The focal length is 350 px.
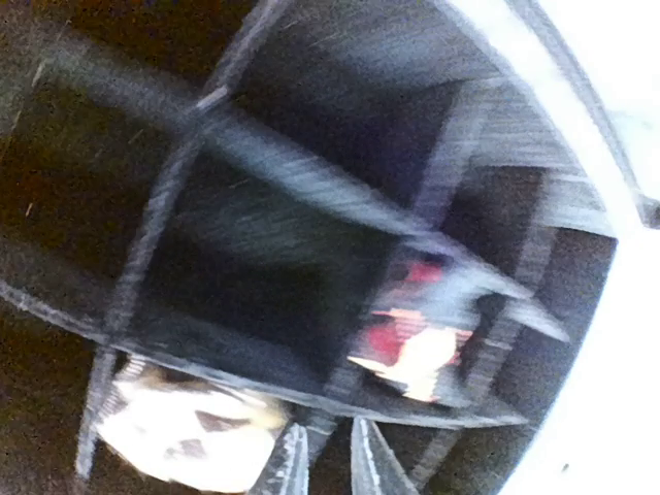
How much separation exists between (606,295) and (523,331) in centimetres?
7.1

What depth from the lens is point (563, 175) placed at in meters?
0.17

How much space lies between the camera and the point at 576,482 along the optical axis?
1.467 ft

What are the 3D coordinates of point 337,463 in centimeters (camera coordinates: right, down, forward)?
(1.1, 14.9, 21.5)

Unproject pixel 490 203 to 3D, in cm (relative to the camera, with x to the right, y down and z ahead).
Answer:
(10.4, -2.8, 20.0)

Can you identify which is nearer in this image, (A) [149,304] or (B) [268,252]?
(A) [149,304]

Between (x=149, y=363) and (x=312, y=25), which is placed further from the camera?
(x=312, y=25)

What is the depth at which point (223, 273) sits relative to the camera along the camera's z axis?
16.1cm

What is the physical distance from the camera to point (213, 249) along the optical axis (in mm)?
157

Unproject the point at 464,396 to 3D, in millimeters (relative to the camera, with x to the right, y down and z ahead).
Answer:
(79, 82, 174)

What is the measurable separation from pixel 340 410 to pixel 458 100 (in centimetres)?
14.2

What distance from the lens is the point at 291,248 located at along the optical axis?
171 mm

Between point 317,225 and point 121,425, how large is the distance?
12.6 cm

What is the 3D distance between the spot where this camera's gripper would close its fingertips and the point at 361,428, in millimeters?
13

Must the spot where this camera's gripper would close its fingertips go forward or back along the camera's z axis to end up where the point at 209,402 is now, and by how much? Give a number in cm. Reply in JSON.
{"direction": "forward", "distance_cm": 2.8}

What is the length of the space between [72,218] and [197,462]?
0.12 m

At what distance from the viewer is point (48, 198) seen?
0.12 meters

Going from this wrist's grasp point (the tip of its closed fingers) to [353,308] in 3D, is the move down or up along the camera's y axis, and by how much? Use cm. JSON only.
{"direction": "up", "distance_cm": 2.9}

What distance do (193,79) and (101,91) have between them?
0.136 feet

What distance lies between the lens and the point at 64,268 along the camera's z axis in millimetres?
124

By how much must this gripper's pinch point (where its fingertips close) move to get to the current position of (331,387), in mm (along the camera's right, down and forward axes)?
(2, 2, 44)

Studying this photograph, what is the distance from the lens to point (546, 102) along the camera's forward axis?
126mm

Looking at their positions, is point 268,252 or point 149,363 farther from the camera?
point 268,252

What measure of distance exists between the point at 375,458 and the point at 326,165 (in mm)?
133

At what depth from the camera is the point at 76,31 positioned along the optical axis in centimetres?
11.0
